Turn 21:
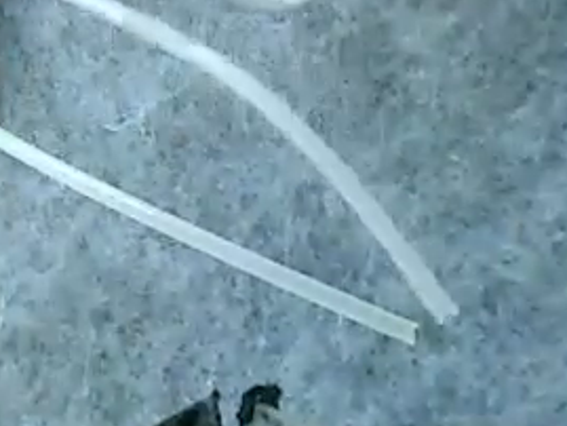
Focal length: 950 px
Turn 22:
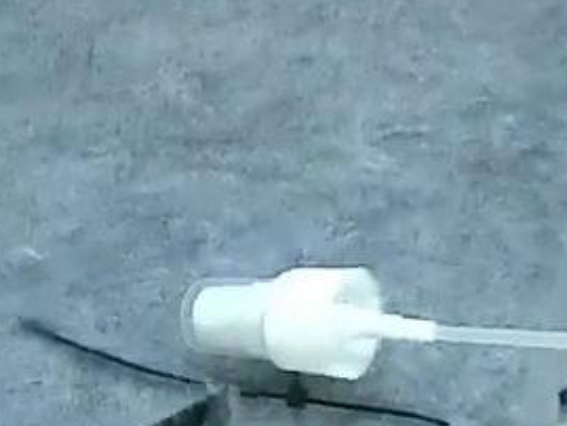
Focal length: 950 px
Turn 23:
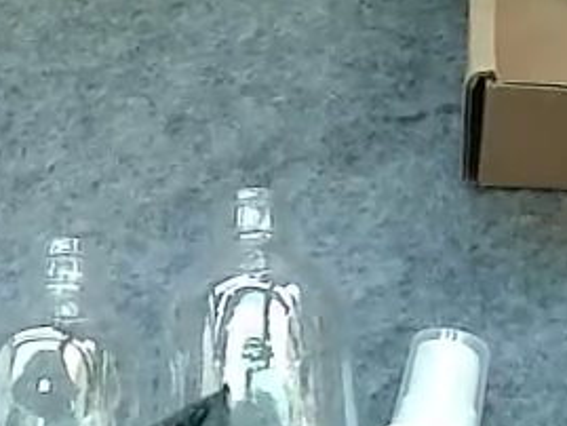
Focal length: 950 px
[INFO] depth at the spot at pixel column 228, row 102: 0.266 m
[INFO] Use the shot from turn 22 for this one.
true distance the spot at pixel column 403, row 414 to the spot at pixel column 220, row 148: 0.079 m
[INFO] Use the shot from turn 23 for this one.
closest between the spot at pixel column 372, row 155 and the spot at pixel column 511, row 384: The spot at pixel column 511, row 384
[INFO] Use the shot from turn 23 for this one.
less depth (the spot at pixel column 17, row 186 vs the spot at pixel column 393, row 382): The spot at pixel column 393, row 382
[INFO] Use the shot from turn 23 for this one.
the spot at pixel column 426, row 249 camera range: 0.232 m
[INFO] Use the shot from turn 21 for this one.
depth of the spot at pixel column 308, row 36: 0.139 m
